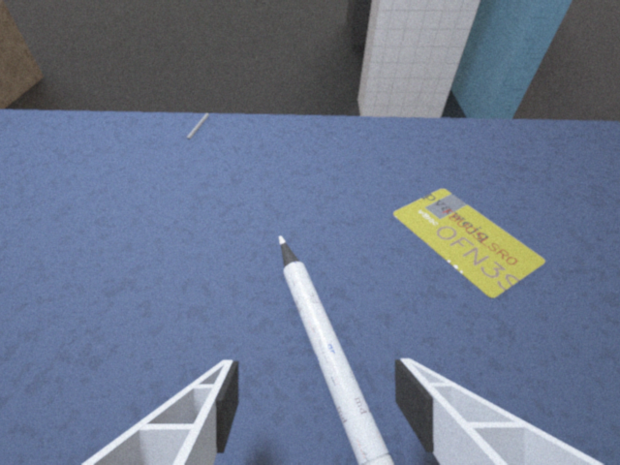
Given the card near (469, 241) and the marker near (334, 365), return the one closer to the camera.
marker
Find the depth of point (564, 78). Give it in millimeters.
1855
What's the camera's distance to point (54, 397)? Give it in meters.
0.163
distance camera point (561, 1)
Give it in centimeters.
110.3
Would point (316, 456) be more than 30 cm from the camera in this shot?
no
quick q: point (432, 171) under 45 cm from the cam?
yes
